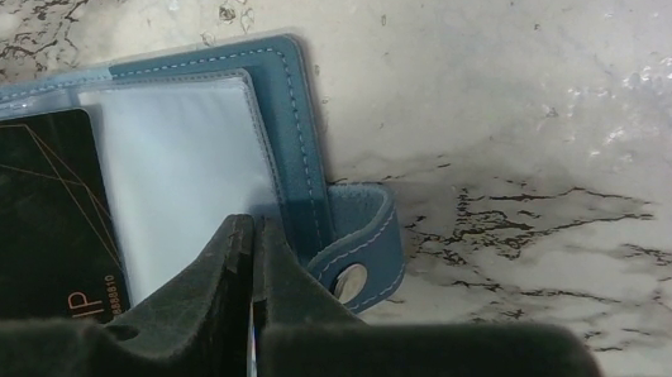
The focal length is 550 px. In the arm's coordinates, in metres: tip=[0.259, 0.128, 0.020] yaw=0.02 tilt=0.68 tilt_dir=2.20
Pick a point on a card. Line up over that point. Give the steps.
Card: pixel (4, 175)
Where the gripper would land: (267, 216)
Offset right in the image ≈ -0.080 m
Offset up in the image ≈ 0.008 m
Image right, in the arm's axes = (cos(yaw), sin(yaw)) = (cos(0.02), sin(0.02)) = (1.000, 0.020)
Image up, in the arm's axes = (-sin(yaw), cos(yaw)) = (-0.020, 1.000)
Move = offset right · image right + offset up · image up = -0.080 · (1.000, 0.020) + 0.008 · (-0.020, 1.000) = (-0.080, 0.006) m
Goal = tip + move = (0.259, 0.128) + (-0.080, 0.006) = (0.179, 0.134) m
Distance to move = √((-0.080)² + 0.006²) = 0.080 m
Already lined up (within 0.02 m)? 0.080 ≥ 0.02, so no
